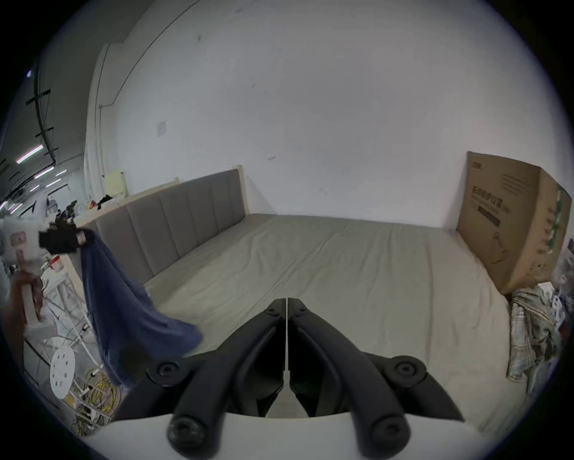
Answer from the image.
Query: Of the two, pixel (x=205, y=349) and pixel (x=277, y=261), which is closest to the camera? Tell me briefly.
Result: Pixel (x=205, y=349).
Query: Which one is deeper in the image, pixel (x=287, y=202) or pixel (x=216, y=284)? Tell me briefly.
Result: Pixel (x=287, y=202), I'd say.
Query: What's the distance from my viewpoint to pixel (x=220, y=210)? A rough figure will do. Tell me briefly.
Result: I'd say 102 cm.
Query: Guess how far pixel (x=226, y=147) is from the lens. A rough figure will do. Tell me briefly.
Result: About 116 cm.
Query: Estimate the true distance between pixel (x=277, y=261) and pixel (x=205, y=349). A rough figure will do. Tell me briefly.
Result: Somewhere around 42 cm.
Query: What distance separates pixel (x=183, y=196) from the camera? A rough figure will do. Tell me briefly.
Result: About 76 cm.
